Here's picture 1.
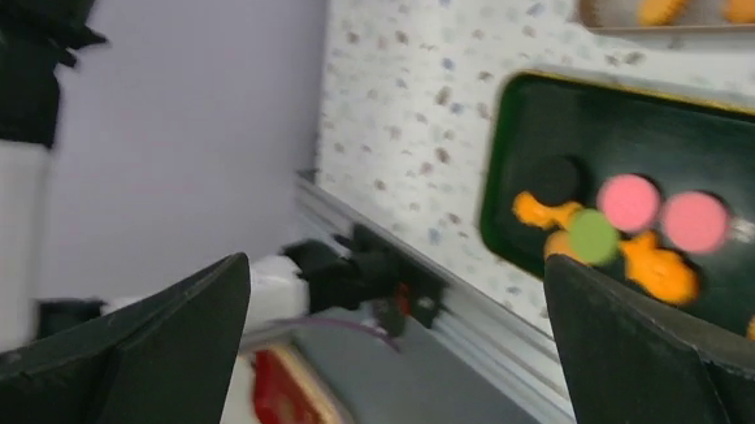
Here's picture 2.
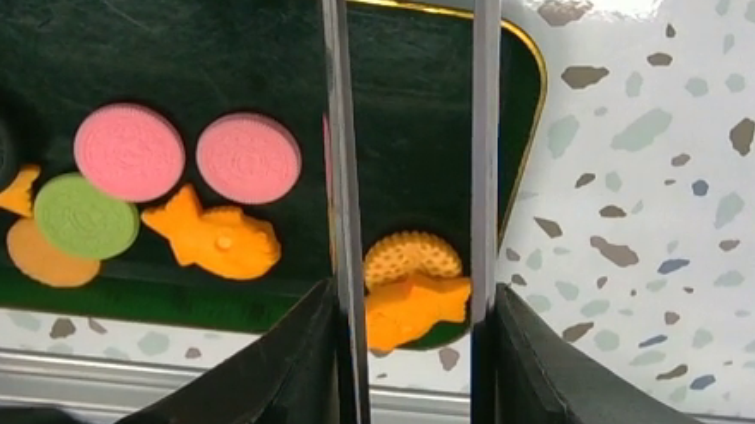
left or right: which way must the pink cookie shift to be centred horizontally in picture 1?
left
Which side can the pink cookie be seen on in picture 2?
left
